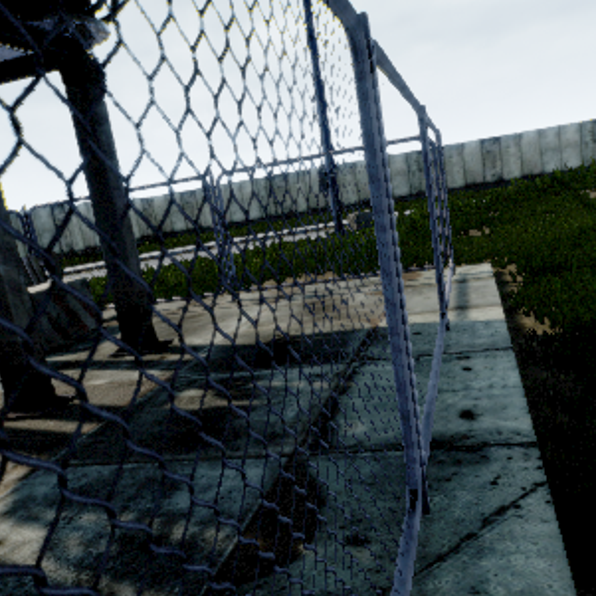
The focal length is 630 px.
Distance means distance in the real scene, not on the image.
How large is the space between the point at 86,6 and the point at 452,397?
6.09 metres

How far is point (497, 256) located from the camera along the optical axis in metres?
11.5

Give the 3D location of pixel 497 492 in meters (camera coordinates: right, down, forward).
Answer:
(0.99, 0.97, 3.05)

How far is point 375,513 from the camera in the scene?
119 inches

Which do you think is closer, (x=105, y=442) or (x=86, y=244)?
(x=105, y=442)

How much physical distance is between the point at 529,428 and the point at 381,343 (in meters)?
2.73

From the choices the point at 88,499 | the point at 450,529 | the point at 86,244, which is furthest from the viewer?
the point at 86,244

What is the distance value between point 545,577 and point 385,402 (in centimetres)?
229

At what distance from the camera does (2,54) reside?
25.9 feet

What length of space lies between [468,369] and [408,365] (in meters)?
2.43

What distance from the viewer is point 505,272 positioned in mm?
10488

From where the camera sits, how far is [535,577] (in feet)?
7.74

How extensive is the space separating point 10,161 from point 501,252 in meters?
11.6

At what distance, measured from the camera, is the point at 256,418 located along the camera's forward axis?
4713 millimetres

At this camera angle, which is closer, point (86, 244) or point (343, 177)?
point (86, 244)

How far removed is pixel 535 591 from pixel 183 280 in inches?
539

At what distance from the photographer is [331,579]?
256 cm

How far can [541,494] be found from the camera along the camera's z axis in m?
2.97

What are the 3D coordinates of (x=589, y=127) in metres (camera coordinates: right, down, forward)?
(18.46, -10.54, 40.86)

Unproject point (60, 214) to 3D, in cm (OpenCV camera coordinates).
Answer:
(-1422, -478, 3856)

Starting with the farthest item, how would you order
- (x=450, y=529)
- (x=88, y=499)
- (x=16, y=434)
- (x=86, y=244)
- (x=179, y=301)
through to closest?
(x=86, y=244), (x=179, y=301), (x=16, y=434), (x=450, y=529), (x=88, y=499)

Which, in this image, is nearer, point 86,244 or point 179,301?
point 179,301

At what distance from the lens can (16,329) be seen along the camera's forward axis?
509mm
